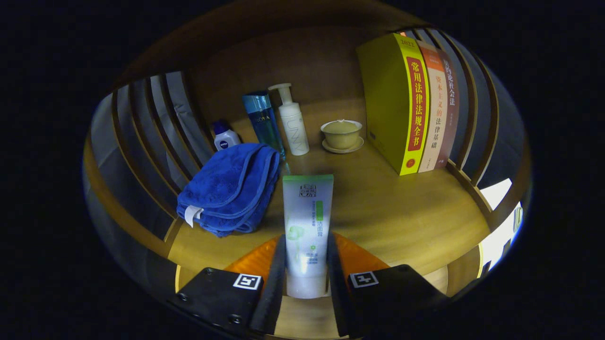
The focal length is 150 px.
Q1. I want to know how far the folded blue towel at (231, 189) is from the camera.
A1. ~21.0cm

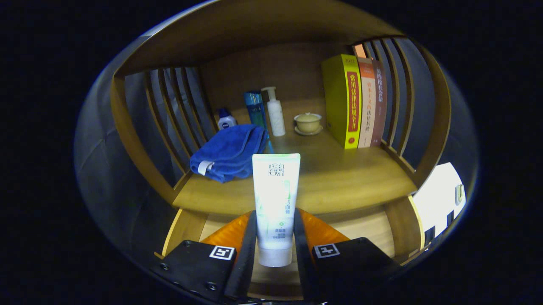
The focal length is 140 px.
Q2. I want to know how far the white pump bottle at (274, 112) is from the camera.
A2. ~43.8cm

